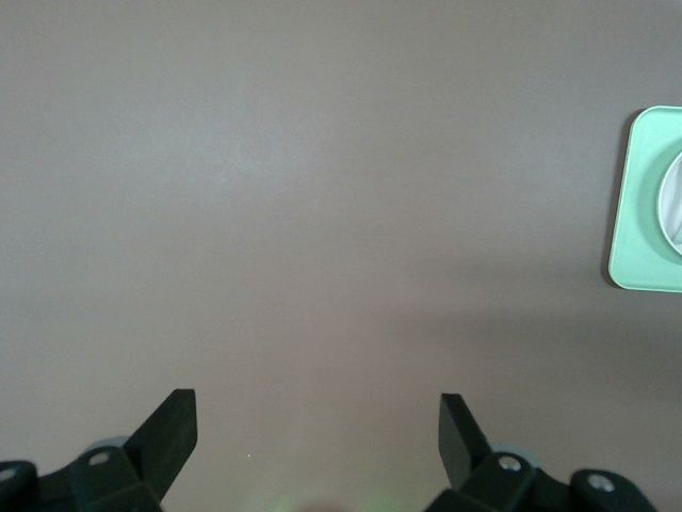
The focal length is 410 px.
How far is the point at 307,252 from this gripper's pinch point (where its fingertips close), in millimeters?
475

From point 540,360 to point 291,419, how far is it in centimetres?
40.5

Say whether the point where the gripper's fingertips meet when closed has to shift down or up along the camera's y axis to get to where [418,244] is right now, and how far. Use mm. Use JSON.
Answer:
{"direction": "up", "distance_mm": 86}

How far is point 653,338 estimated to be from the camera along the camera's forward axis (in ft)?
2.08

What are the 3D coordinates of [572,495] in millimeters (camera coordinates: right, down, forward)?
(54, 56, 98)

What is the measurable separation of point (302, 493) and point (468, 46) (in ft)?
2.43

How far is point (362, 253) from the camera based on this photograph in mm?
629

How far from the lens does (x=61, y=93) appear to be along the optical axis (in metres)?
0.61

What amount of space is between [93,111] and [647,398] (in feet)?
3.15

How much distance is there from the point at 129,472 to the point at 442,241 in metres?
0.56

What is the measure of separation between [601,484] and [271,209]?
570 millimetres

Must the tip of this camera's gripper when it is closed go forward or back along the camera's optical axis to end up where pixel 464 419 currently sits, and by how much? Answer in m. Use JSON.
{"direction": "back", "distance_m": 0.035}

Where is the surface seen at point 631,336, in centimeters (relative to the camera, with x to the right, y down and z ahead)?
(44.4, 11.7, 63.3)

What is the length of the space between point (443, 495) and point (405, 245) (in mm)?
547

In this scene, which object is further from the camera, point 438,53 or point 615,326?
point 615,326

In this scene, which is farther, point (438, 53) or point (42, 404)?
point (42, 404)

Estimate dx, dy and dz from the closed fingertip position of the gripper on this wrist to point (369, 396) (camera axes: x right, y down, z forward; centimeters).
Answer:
(5.0, 15.3, 49.1)

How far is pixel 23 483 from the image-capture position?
0.324 feet

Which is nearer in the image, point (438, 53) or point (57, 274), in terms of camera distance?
point (438, 53)

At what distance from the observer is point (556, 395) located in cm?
64.7

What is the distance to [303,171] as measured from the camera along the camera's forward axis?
61.6 cm

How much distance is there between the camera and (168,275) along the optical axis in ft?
2.10

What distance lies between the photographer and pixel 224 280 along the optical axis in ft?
2.10

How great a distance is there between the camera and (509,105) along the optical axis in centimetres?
59.7

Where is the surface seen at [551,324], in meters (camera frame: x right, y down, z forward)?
(0.320, 0.099, 0.635)
